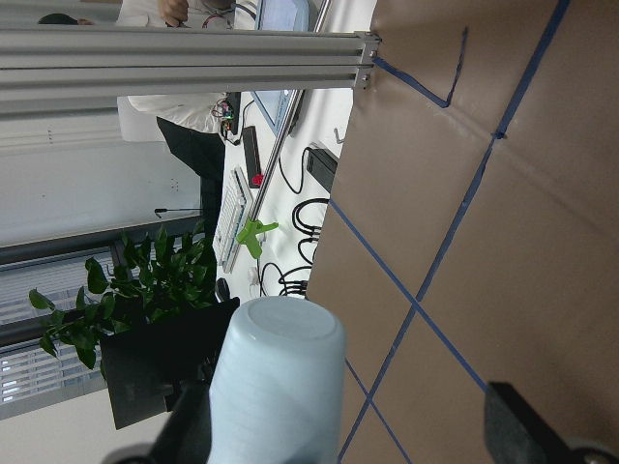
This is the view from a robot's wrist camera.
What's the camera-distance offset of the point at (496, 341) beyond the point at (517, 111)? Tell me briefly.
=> 7.4 cm, approximately.
